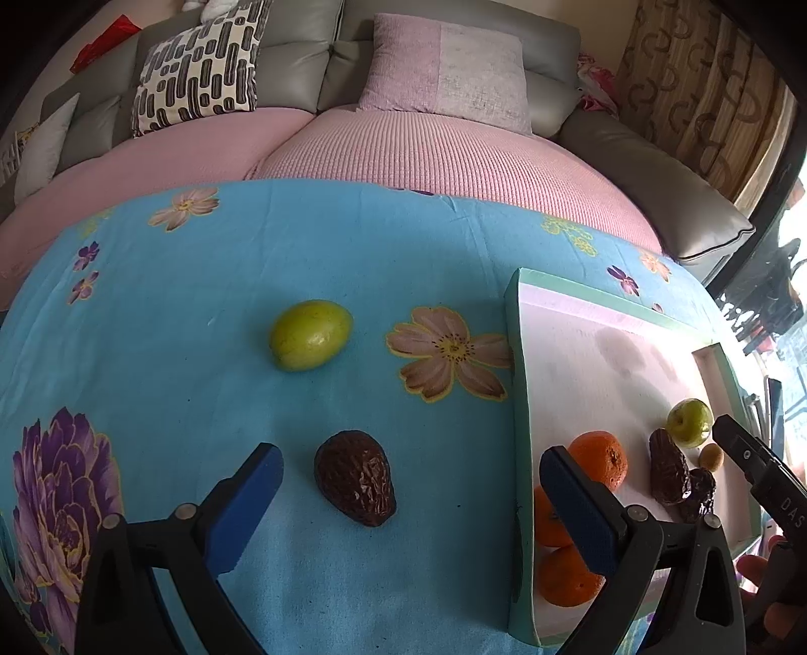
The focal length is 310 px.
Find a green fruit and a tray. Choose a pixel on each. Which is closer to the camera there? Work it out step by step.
Green fruit: pixel (312, 330), depth ~ 15.5 cm
Tray: pixel (600, 360), depth ~ 20.7 cm
Comparison: 15.5 < 20.7
Closer to the camera: green fruit
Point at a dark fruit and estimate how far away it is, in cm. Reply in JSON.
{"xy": [351, 467], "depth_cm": 11.8}
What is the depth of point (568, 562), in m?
0.106
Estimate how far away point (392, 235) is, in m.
0.249
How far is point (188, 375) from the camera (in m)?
0.153
